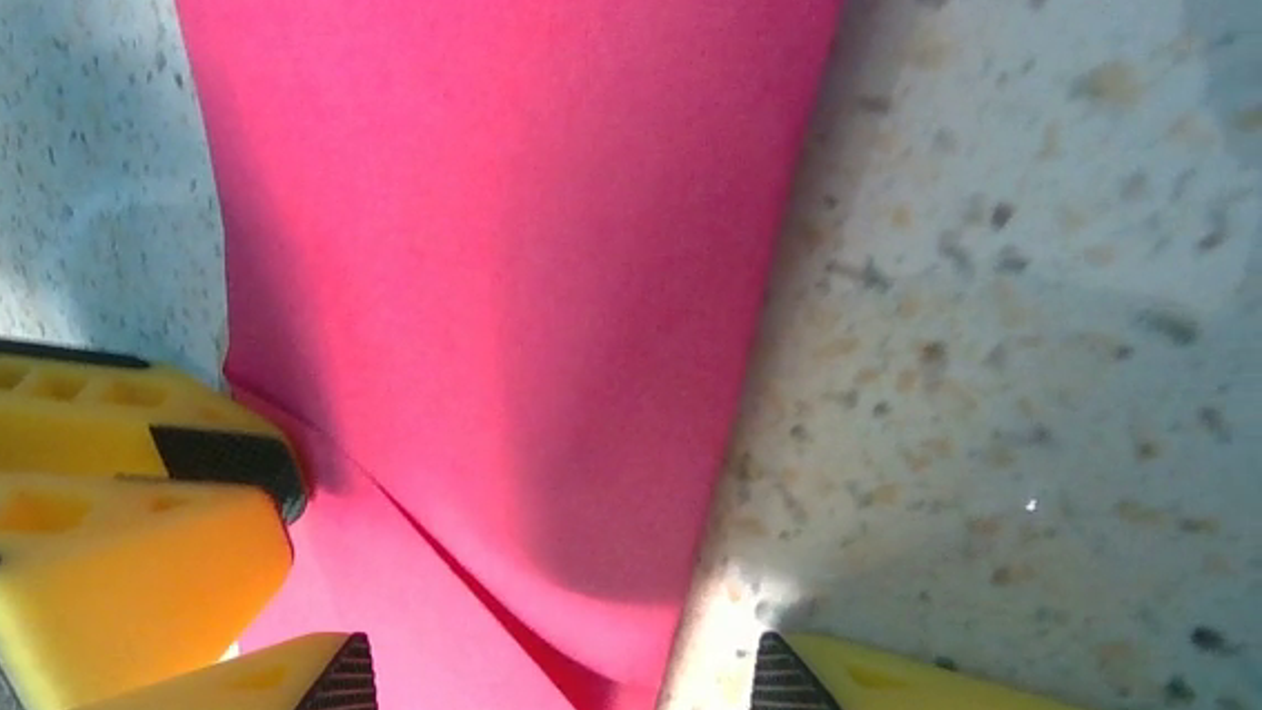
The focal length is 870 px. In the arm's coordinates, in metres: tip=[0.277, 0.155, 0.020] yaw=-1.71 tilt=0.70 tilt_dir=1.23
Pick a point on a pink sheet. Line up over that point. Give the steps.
Pink sheet: pixel (508, 52)
Spot straight below the gripper: (640, 612)
Offset right in the image: about -0.016 m
Offset up in the image: about 0.063 m
Image right, in the arm's axes = (cos(yaw), sin(yaw)) = (cos(-1.71), sin(-1.71)) = (-0.139, -0.990)
Image up, in the arm's axes = (-sin(yaw), cos(yaw)) = (0.990, -0.139)
Move = offset right * image right + offset up * image up = -0.016 * (-0.139, -0.990) + 0.063 * (0.990, -0.139) = (0.065, 0.007) m
Goal = tip + move = (0.277, 0.155) + (0.065, 0.007) = (0.342, 0.162) m
Distance to move = sqrt(0.065^2 + 0.007^2) = 0.065 m
Lined up already (within 0.02 m)? 0.065 >= 0.02, so no
